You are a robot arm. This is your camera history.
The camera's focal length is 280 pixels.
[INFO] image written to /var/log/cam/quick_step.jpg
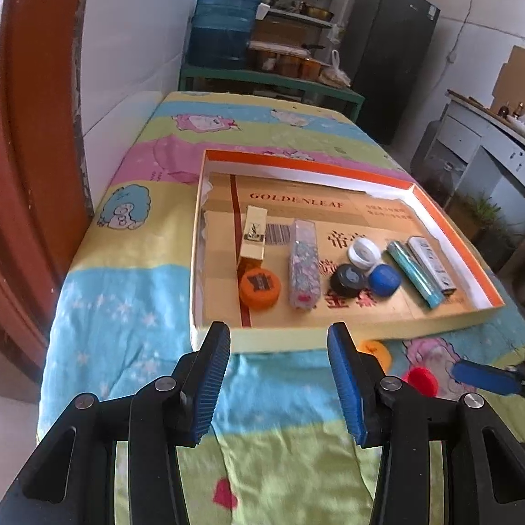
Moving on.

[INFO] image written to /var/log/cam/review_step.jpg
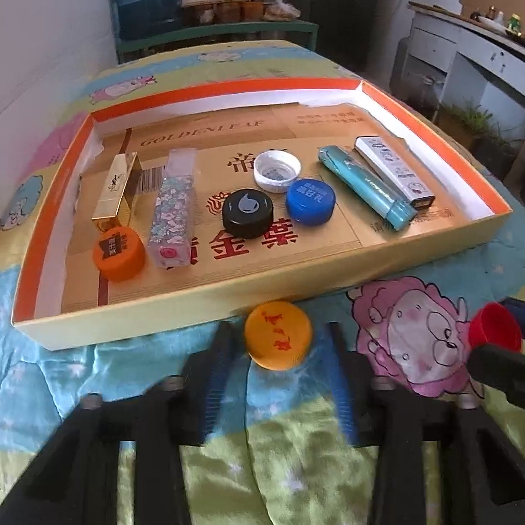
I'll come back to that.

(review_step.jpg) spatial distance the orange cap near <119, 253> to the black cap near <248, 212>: 7.3 centimetres
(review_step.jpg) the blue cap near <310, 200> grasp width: 3.0 centimetres
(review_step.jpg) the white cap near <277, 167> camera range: 17.9 centimetres
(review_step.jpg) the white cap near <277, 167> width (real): 3.0 centimetres
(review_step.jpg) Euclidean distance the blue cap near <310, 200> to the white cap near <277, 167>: 3.7 centimetres
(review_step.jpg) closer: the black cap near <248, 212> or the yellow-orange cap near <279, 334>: the yellow-orange cap
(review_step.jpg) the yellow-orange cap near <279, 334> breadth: 2.9 centimetres
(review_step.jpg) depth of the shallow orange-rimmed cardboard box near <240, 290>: 10.9 centimetres
